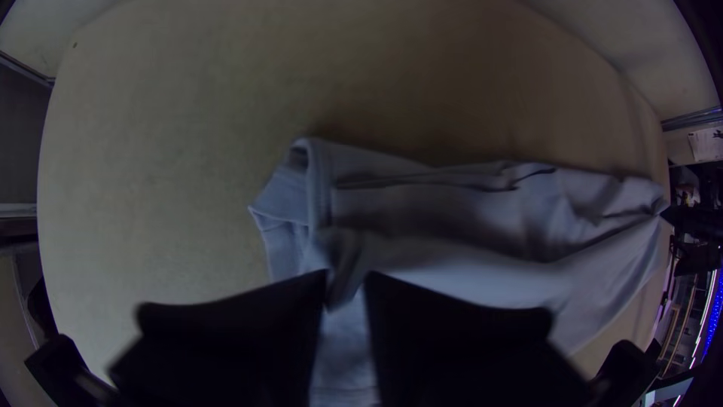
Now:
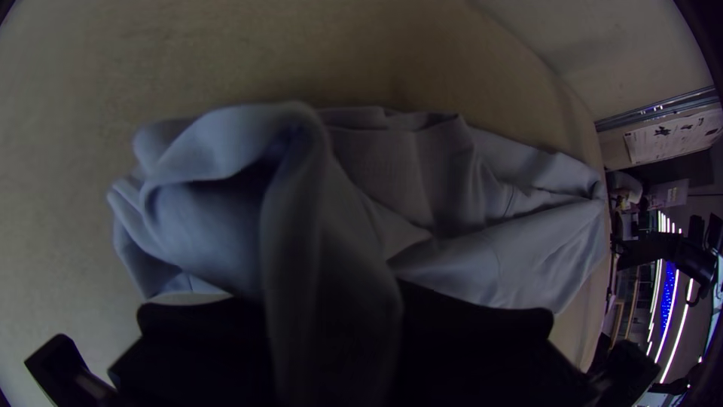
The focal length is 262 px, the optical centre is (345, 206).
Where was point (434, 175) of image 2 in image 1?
[539, 216]
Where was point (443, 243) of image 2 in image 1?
[540, 264]
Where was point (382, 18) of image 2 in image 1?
[496, 67]
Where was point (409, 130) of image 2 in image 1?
[526, 185]
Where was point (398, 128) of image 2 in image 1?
[520, 185]
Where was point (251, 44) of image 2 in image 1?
[411, 108]
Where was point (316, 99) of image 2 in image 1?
[463, 156]
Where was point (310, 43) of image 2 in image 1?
[453, 104]
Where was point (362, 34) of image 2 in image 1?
[486, 89]
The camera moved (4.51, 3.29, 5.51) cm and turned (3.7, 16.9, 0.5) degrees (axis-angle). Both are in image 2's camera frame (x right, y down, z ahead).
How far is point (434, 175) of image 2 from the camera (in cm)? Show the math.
In image 1: (539, 216)
Lens distortion: too large to triangulate
Depth by eye ≈ 12.9 cm
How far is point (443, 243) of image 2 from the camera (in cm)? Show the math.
In image 1: (540, 264)
Lens distortion: too large to triangulate
Depth by eye ≈ 12.2 cm
